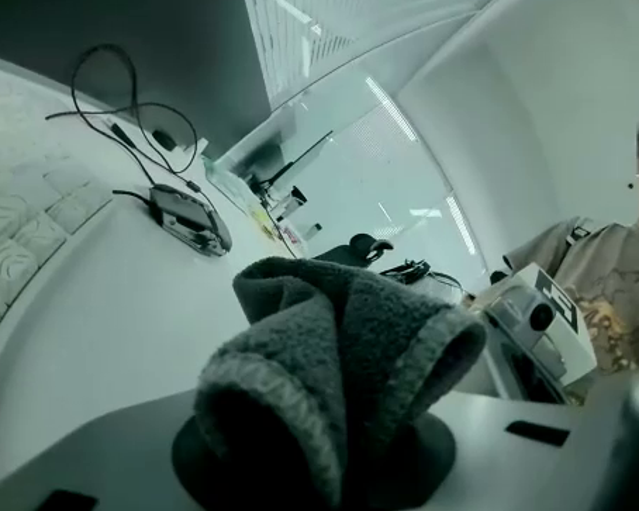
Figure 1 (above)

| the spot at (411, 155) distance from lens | 195.3 centimetres |
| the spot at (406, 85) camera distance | 160.6 centimetres |
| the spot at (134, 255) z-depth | 13.3 centimetres |
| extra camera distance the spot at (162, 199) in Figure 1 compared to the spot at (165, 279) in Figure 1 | 2.9 centimetres |
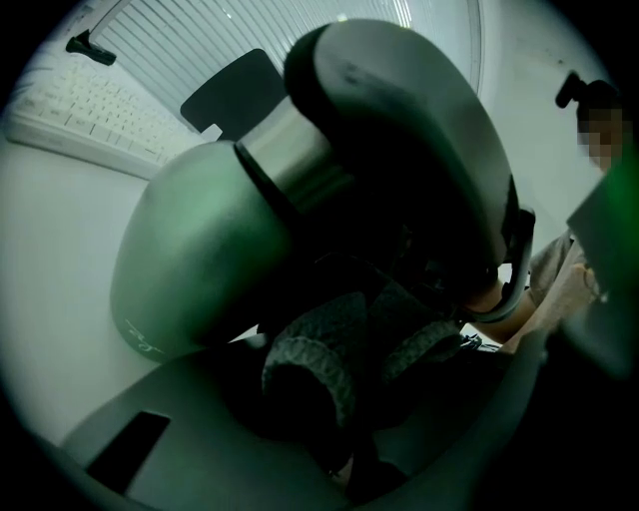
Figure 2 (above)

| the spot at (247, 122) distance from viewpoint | 28.4 centimetres |
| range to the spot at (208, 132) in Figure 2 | 25.3 centimetres |
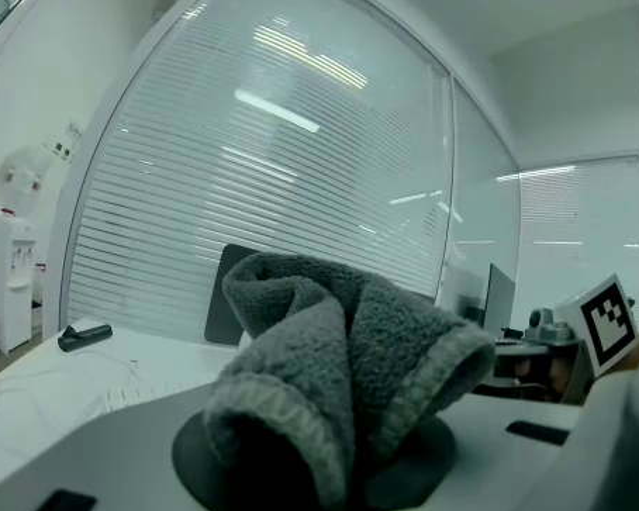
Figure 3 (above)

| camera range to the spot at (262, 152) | 52.3 centimetres |
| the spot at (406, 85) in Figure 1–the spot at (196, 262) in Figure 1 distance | 230.5 centimetres |
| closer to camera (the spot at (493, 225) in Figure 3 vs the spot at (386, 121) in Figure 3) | the spot at (386, 121) in Figure 3 |
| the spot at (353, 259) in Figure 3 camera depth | 66.2 centimetres |
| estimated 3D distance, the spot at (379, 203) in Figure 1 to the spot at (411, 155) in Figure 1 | 59.8 centimetres |
